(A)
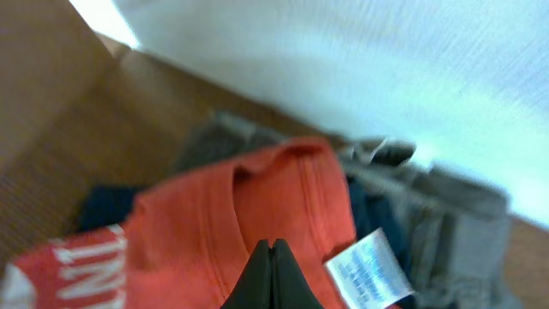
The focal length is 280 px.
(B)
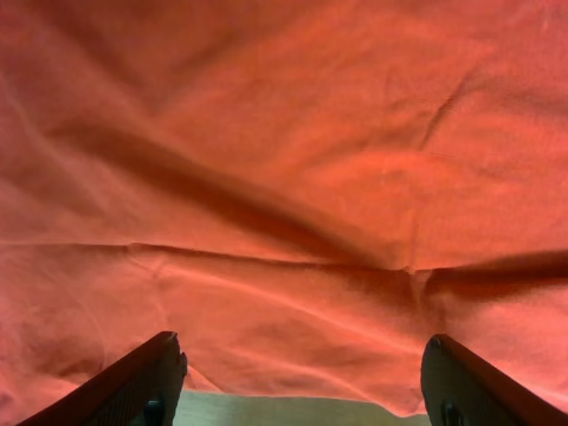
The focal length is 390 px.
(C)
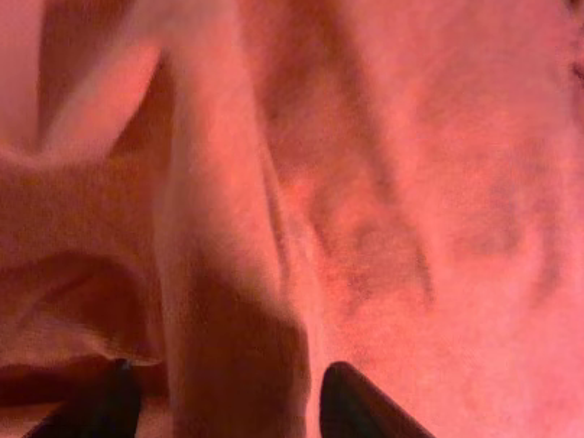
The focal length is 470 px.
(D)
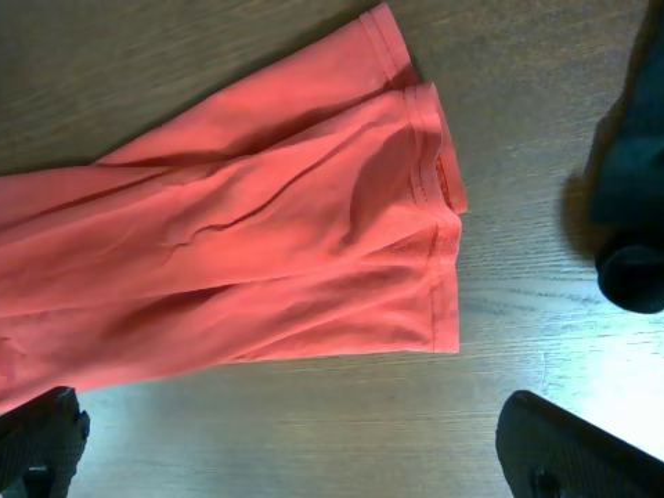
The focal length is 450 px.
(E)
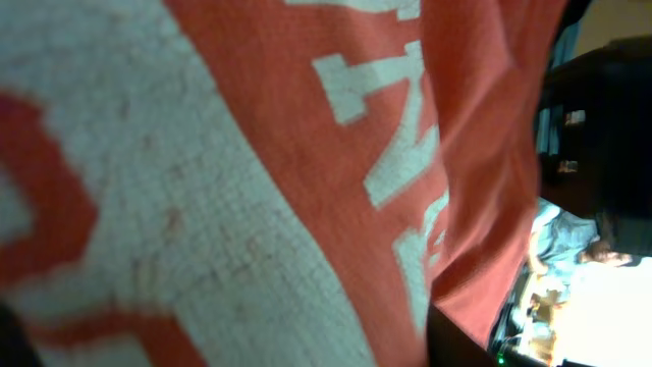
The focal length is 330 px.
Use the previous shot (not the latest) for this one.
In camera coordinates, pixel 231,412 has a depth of 34.4 cm.
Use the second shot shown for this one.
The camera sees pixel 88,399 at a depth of 6.3 cm.
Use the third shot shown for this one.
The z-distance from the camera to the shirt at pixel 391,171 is 11.7 cm.
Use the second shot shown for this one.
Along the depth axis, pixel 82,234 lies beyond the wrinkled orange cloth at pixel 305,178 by 6.8 cm.
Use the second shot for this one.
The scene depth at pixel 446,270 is 19.8 cm.
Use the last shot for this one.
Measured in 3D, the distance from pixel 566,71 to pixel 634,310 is 283.4 cm.
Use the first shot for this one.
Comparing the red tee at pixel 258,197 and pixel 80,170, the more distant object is pixel 80,170.
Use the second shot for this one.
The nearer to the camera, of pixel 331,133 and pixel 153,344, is pixel 153,344.
